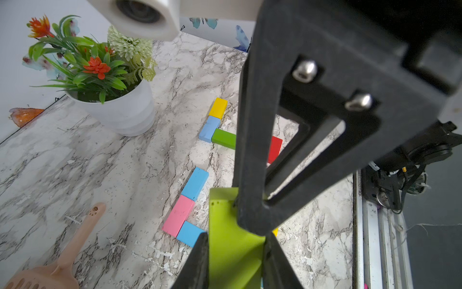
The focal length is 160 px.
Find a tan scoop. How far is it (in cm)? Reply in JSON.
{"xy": [53, 276], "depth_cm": 23.1}
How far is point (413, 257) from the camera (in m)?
0.29
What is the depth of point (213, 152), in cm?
36.4
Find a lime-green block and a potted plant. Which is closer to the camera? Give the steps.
Lime-green block: pixel (234, 246), depth ≈ 8.0 cm
Potted plant: pixel (103, 73), depth ≈ 24.4 cm
Comparison: 8.0 < 24.4
Closer: lime-green block
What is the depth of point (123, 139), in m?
0.36
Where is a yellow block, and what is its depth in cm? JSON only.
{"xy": [217, 111], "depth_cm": 40.1}
